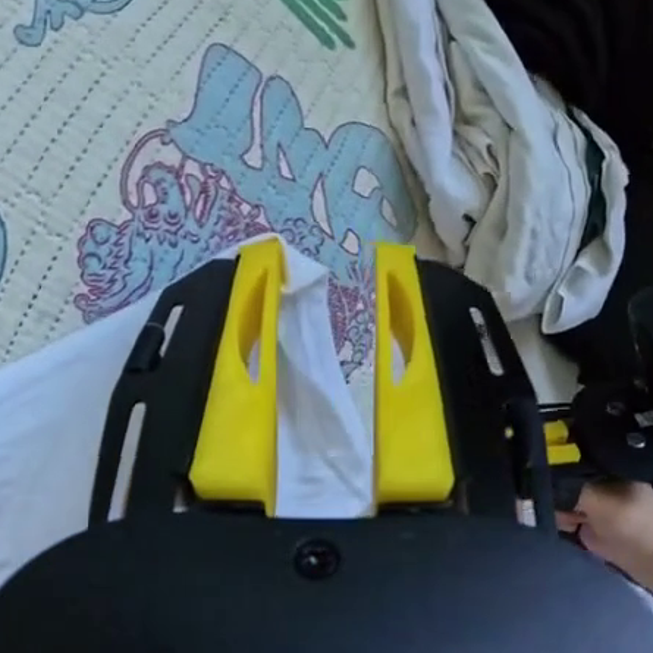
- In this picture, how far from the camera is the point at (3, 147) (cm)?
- Roughly 12.8 cm
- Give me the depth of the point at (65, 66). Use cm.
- Roughly 13.4 cm
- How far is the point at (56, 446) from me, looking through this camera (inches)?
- Roughly 6.1 in
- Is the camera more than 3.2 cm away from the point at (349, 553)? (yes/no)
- Yes
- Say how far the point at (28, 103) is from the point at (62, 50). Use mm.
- Roughly 29 mm
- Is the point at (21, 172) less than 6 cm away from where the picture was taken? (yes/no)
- No
